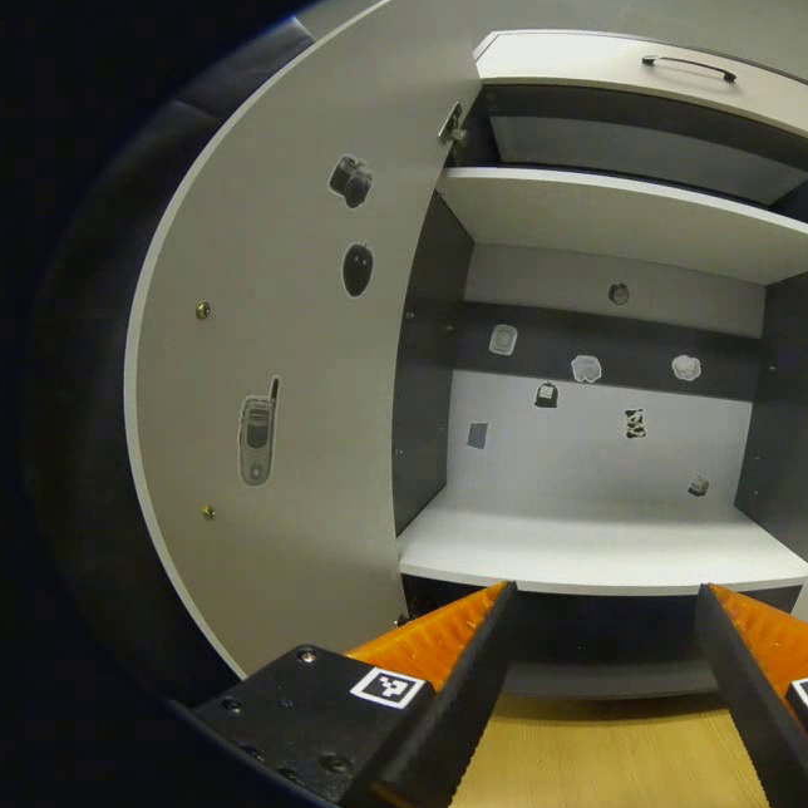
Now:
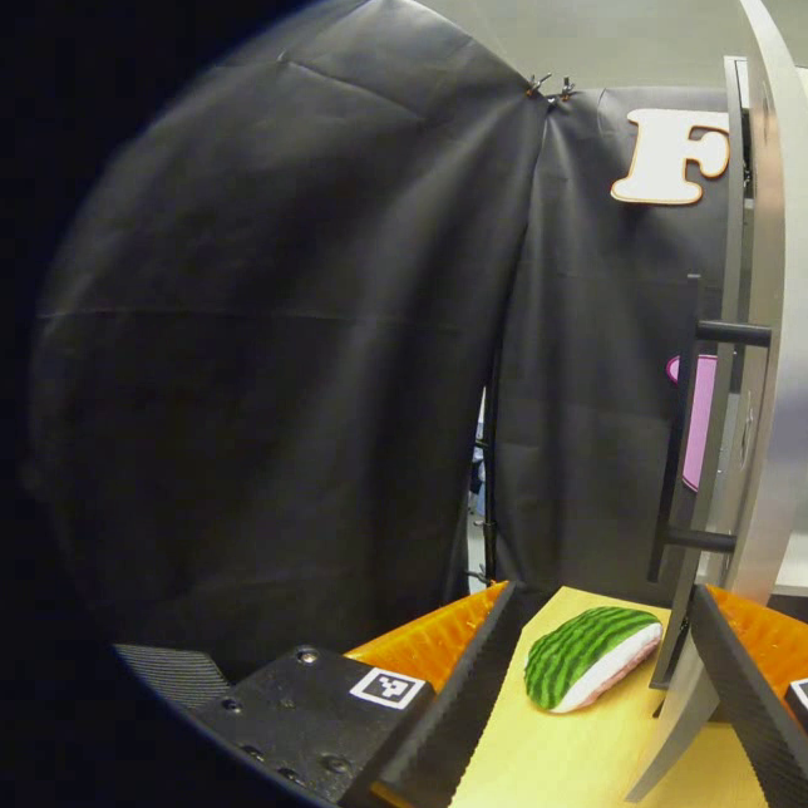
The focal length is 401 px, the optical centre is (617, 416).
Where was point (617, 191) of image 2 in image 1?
hidden
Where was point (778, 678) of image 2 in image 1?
on the gripper
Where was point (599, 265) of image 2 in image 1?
hidden
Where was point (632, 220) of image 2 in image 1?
hidden
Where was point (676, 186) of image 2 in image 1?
hidden
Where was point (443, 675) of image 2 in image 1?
on the gripper
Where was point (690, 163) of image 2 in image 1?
hidden
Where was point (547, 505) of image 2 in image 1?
hidden
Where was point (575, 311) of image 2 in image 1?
hidden
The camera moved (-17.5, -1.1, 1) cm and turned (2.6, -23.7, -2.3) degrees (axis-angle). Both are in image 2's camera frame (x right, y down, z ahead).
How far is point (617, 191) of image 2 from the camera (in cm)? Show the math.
Same point in image 1: hidden, so can't triangulate
Depth by eye ~ 67.5 cm
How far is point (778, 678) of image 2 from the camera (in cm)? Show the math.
Same point in image 1: it moves with the camera, so can't triangulate
Depth by eye ~ 7.5 cm
